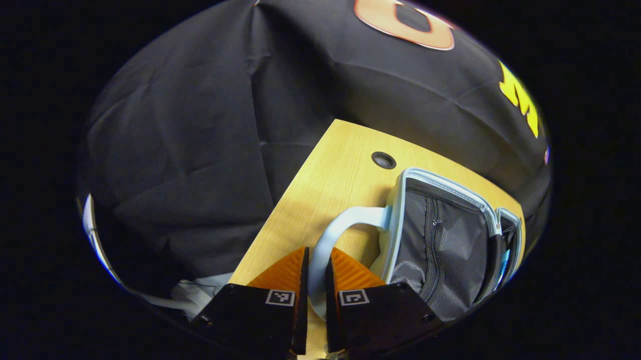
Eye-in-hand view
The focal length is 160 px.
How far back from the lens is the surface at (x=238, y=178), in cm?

45.6 cm

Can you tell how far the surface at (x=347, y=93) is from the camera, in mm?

333 mm

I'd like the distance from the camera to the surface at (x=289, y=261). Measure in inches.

4.3 in

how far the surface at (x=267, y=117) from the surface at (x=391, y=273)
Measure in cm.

46.1 cm

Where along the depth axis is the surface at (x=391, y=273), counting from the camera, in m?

0.096 m

